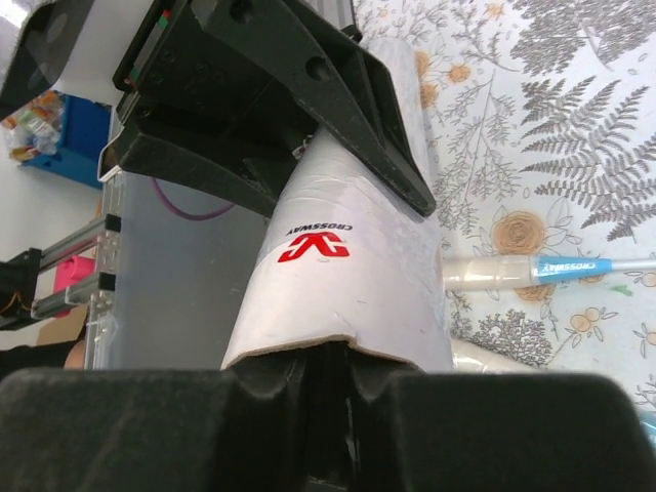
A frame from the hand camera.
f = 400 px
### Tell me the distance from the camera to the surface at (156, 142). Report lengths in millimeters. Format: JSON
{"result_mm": 156}

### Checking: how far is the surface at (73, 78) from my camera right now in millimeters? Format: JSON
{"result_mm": 147}

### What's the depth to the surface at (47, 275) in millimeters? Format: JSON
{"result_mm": 838}

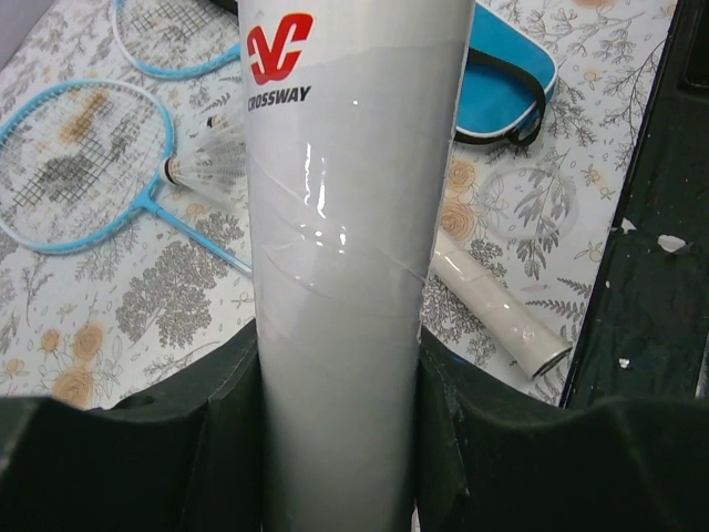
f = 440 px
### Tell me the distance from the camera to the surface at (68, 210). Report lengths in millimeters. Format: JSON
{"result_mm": 422}

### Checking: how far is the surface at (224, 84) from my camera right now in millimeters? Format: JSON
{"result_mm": 440}

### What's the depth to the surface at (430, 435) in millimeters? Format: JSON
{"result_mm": 100}

